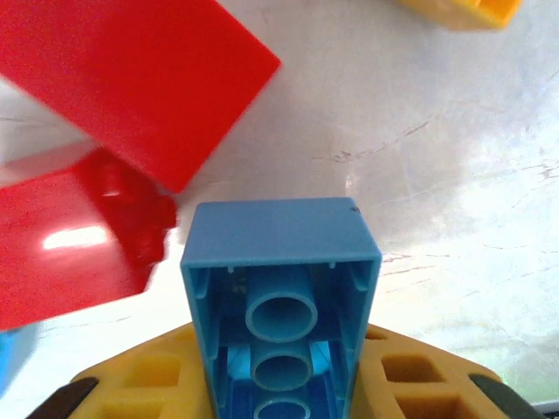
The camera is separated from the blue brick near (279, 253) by 5.6 cm.
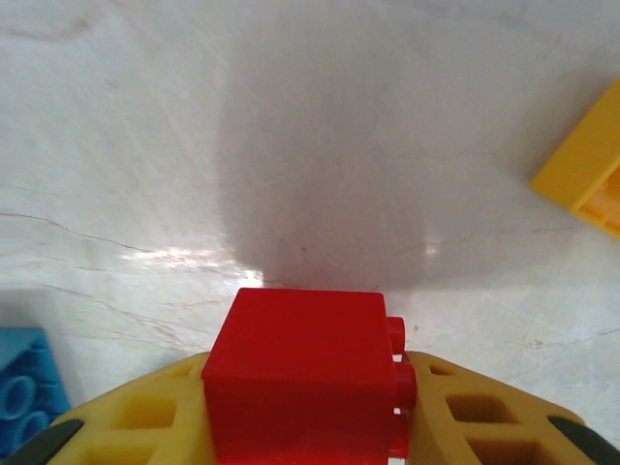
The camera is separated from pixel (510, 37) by 8.7 cm.
